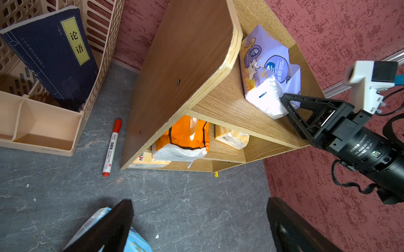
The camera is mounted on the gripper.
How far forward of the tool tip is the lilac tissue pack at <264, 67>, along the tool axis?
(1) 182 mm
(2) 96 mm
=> 1
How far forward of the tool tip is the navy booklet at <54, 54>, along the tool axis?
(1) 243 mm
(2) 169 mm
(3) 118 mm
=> 1
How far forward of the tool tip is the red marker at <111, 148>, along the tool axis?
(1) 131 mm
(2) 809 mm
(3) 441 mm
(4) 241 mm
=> 4
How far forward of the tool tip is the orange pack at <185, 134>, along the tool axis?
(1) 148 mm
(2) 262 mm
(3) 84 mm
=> 1
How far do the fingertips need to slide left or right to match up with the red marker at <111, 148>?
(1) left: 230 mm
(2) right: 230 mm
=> 1
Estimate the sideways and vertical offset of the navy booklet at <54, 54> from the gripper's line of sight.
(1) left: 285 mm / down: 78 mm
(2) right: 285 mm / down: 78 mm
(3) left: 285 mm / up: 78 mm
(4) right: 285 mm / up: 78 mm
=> 3
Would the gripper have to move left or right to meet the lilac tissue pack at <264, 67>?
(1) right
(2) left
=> 1
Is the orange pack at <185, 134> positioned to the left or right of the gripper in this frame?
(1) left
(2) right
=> 1
